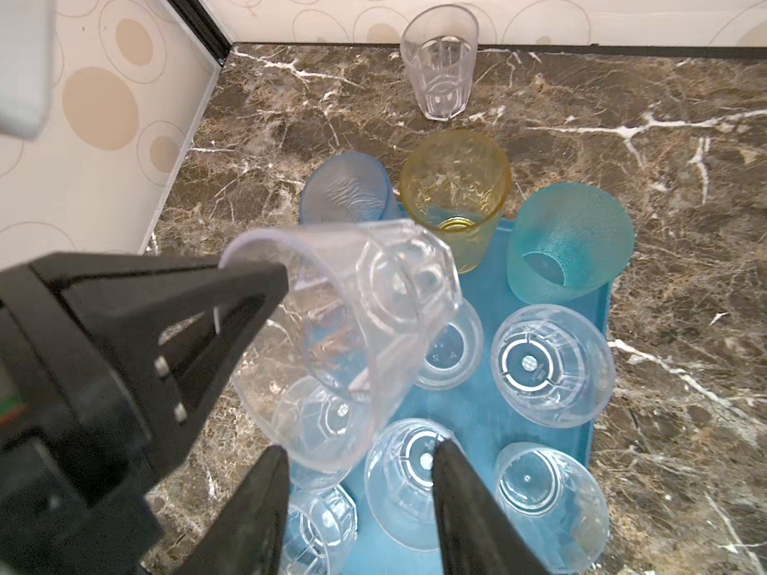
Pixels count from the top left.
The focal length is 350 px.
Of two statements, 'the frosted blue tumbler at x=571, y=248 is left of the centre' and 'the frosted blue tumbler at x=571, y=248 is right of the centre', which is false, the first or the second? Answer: the first
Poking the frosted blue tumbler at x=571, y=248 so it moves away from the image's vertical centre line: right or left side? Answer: left
